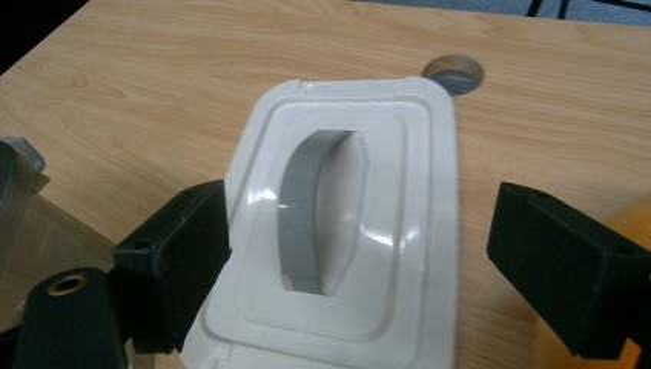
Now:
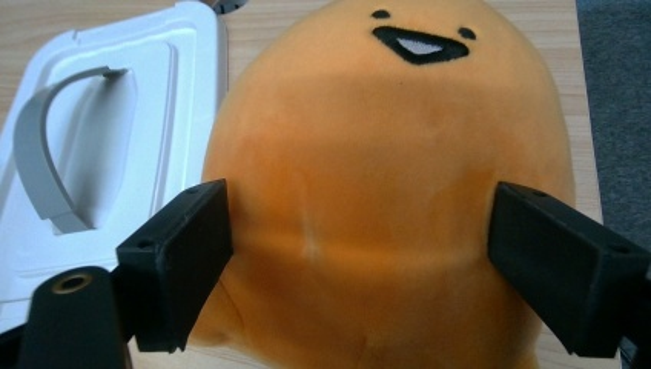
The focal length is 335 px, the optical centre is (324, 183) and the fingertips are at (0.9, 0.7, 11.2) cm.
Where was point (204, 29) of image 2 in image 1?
[441, 113]
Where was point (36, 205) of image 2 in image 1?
[283, 260]
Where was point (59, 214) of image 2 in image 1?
[302, 276]
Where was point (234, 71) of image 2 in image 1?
[466, 160]
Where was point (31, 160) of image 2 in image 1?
[296, 217]
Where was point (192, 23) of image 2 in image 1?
[426, 102]
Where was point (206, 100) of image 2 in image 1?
[447, 190]
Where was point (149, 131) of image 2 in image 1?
[379, 203]
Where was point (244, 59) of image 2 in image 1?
[477, 150]
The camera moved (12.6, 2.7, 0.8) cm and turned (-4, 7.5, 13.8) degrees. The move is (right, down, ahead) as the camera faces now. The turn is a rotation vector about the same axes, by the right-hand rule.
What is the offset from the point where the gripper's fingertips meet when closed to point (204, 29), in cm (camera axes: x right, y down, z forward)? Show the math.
Match in image 1: (441, 113)
Lens distortion: small
Without the rotation = (441, 113) rotated by (4, -7.5, -13.8) degrees = (374, 71)
Shift in x = 374 - 204 = 170 px
Pixels from centre = 374 - 324 = 50 px
Depth = (focal length × move right - pixels from centre × move ahead) / shift = (335 × 12.6 - 50 × 0.8) / 170 = (4221 - 40) / 170 = 4181 / 170 = 24.6 cm
Right of the camera = (x - centre x) × depth / focal length = (204 - 324) × 24.6 / 335 = -8.8 cm
Down from the camera = (y - centre y) × depth / focal length = (29 - 183) × 24.6 / 335 = -11.3 cm
Offset = (right, down, depth) - fingertips = (-8.8, -11.3, 24.6) - (0.9, 0.7, 11.2) = (-9.7, -12.0, 13.4) cm
Between the fingers? no
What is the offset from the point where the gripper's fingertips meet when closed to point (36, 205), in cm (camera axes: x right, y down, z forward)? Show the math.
Match in image 1: (283, 260)
Lens distortion: small
Without the rotation = (283, 260) rotated by (4, -7.5, -13.8) degrees = (256, 250)
Shift in x = 256 - 36 = 220 px
Pixels from centre = 256 - 324 = -68 px
Depth = (focal length × move right - pixels from centre × move ahead) / shift = (335 × 12.6 - (-68) × 0.8) / 220 = (4221 - (-54.4)) / 220 = 4275.4 / 220 = 19.4 cm
Right of the camera ≈ -16.9 cm
Down from the camera ≈ 1.3 cm
Offset = (right, down, depth) - fingertips = (-16.9, 1.3, 19.4) - (0.9, 0.7, 11.2) = (-17.8, 0.6, 8.2) cm
Between the fingers? no
